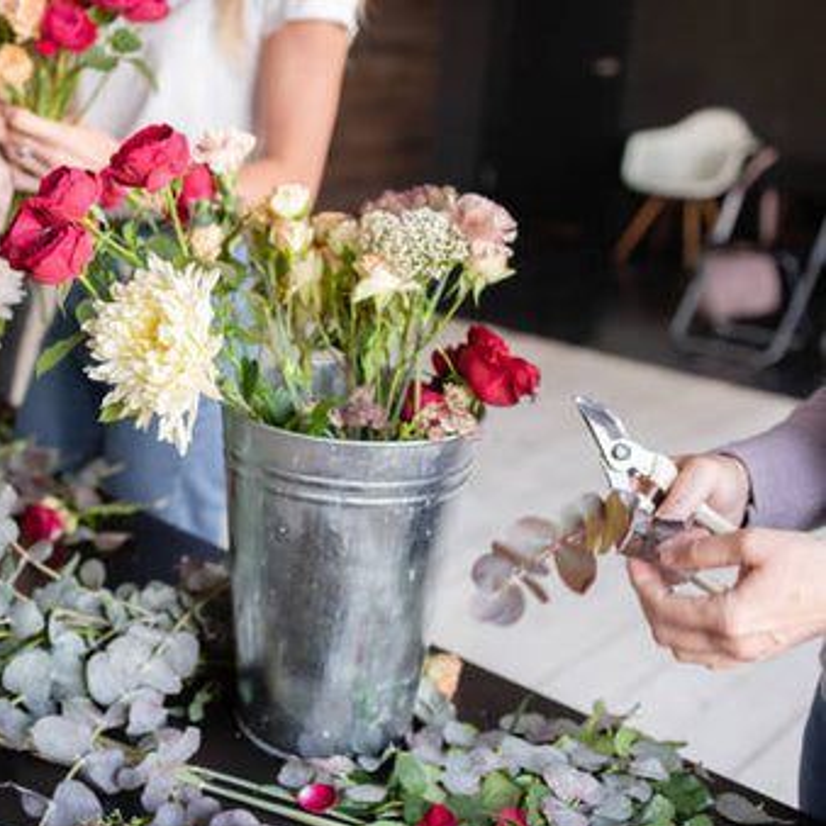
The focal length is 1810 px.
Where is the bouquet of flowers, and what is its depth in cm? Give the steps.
Pixel: (269, 293)
Edges: (6, 235), (537, 371)
Size in the image = √((537 - 6)² + (371 - 235)²) = 548 px
Actual size ≈ 43.6 cm
Depth = focal length × actual size / size in the image = 1810 × 43.6 / 548 = 144.0 cm
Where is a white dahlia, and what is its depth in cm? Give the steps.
Pixel: (157, 347)
Edges: (159, 259), (159, 437)
Size in the image = 437 - 259 = 178 px
Actual size ≈ 13.4 cm
Depth = focal length × actual size / size in the image = 1810 × 13.4 / 178 = 136.3 cm
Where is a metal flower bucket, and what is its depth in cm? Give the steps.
Pixel: (332, 581)
Edges: (320, 754), (342, 442)
Size in the image = √((342 - 320)² + (754 - 442)²) = 313 px
Actual size ≈ 25.2 cm
Depth = focal length × actual size / size in the image = 1810 × 25.2 / 313 = 145.7 cm
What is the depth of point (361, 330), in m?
1.476
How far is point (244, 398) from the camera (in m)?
1.480
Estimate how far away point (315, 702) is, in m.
1.492
